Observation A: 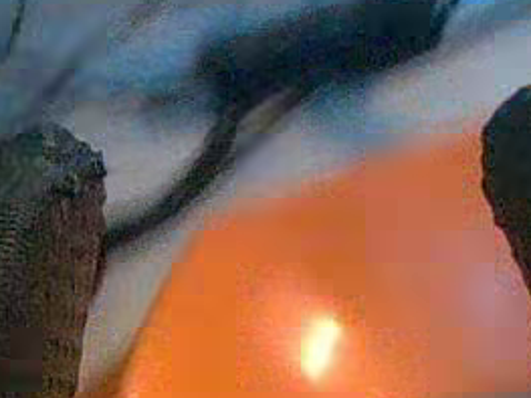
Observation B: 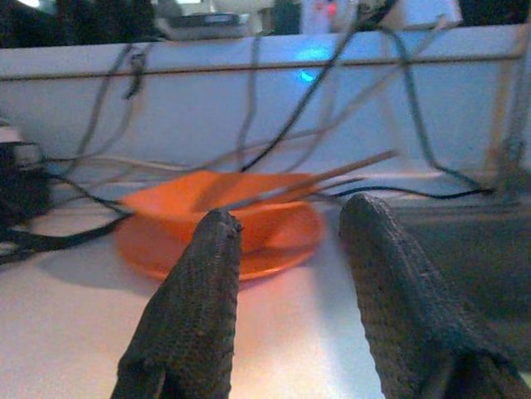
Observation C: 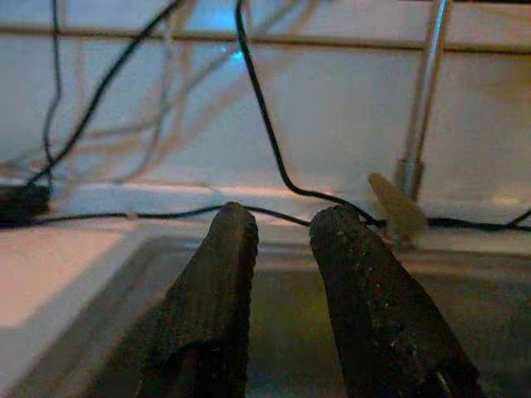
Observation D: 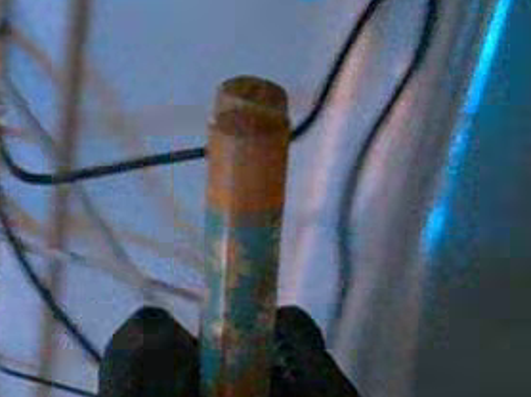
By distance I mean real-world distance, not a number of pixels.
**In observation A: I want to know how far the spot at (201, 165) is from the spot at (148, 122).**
approximately 56 mm

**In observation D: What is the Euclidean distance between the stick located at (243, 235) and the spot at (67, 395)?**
approximately 532 mm

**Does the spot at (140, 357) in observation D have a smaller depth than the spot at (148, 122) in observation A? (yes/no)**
yes

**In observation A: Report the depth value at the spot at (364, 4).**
approximately 425 mm

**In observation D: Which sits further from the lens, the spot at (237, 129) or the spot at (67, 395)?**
the spot at (67, 395)

